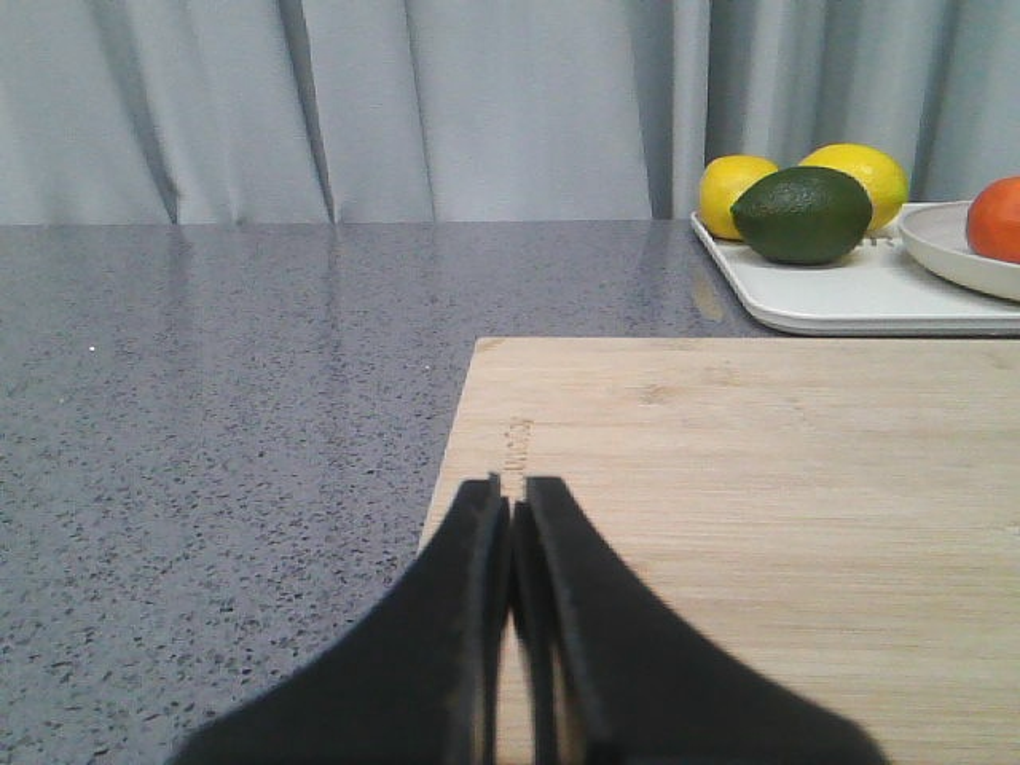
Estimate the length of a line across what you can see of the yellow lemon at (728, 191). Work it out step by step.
Actual size ~ 6.3 cm
Edge pixels: (708, 231), (748, 154)
Size in pixels = sqrt((748 - 708)**2 + (231 - 154)**2) = 87 px
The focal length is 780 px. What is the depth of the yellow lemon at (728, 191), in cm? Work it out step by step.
Depth = focal length * actual size / size in pixels = 780 * 6.3 / 87 = 56.5 cm
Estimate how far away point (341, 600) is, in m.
0.235
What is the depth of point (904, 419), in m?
0.300
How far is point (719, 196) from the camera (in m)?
0.574
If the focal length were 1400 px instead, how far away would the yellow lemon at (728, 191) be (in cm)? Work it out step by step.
Depth = focal length * actual size / size in pixels = 1400 * 6.3 / 87 = 101.4 cm
